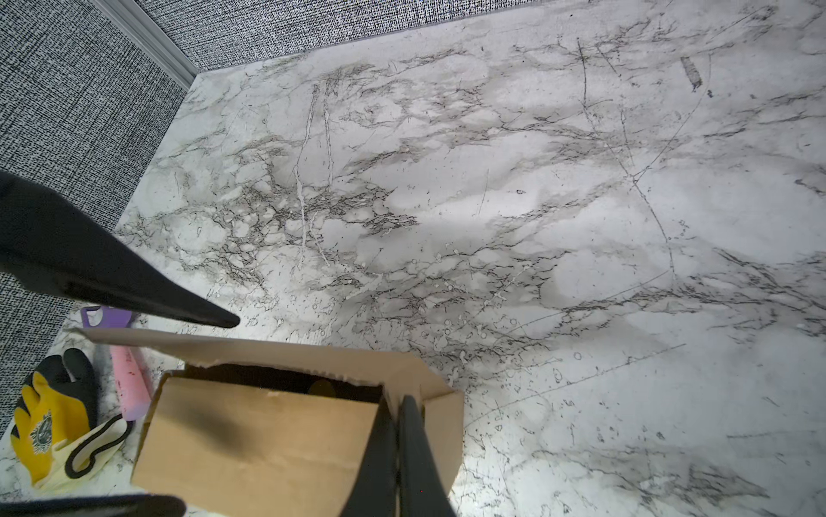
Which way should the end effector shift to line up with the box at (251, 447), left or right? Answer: Left
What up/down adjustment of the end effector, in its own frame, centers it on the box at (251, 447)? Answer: 4.6 cm down
